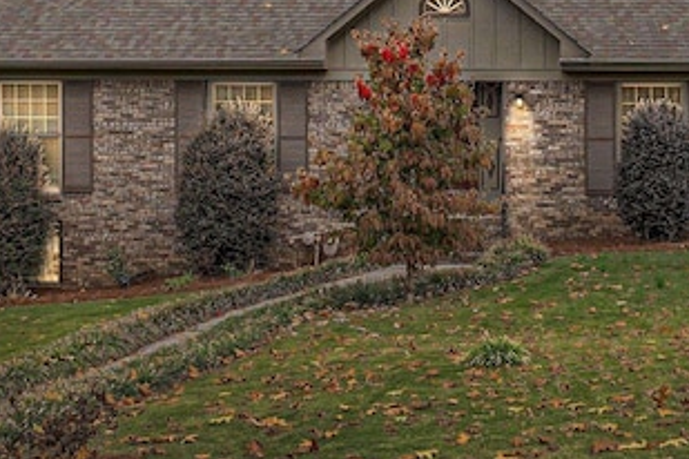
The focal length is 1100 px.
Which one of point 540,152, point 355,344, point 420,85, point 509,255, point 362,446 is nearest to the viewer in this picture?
point 362,446

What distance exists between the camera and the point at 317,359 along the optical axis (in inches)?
420

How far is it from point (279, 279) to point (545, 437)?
31.1 ft

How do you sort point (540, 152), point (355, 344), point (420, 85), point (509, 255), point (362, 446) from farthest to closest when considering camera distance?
point (540, 152)
point (509, 255)
point (420, 85)
point (355, 344)
point (362, 446)

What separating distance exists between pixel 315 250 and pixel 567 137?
480cm

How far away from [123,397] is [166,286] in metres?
8.63

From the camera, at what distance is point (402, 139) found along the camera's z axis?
13441mm

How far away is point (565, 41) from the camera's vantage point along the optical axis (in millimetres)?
18170

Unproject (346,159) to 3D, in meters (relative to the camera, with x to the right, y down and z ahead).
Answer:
(0.03, -0.88, 13.76)

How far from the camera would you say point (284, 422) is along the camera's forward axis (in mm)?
8240

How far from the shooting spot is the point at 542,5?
65.3 ft

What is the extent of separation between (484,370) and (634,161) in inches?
374

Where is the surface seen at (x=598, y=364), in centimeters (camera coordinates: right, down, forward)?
(221, 117, 955)

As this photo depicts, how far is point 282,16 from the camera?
19.9m

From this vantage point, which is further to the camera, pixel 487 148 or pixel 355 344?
pixel 487 148

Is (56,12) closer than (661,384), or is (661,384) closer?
(661,384)

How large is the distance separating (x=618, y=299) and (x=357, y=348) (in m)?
3.81

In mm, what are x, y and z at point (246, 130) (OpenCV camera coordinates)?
(-1652, -1689, 18765)

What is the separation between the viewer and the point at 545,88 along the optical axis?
18.9m

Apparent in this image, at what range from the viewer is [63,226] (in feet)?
64.8

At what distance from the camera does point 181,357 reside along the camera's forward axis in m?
10.9

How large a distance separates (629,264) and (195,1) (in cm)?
969
